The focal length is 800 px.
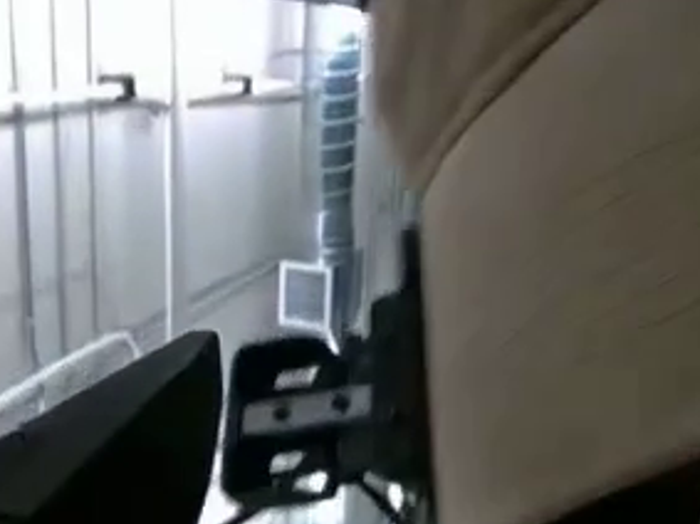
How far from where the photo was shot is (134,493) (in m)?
0.078

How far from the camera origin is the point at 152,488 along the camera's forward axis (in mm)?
82

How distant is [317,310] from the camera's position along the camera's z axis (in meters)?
4.239

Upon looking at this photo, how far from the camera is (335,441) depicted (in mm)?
250

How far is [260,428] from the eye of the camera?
0.256 metres

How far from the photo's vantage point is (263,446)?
25.4cm

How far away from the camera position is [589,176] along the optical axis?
0.111m

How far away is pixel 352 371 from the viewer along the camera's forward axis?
0.874ft

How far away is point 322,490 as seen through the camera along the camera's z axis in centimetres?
25.0
